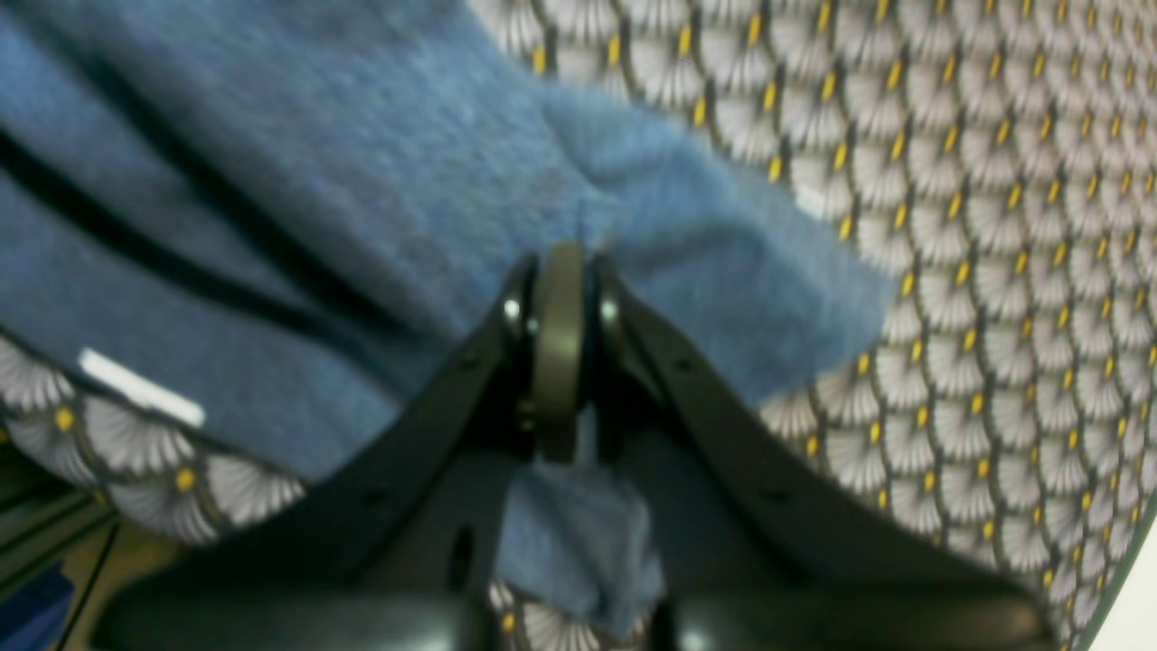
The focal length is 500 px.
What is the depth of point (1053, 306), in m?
0.225
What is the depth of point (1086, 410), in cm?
23.2
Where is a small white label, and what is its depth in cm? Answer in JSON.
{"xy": [140, 390], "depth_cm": 14.9}
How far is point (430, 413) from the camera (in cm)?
7.2
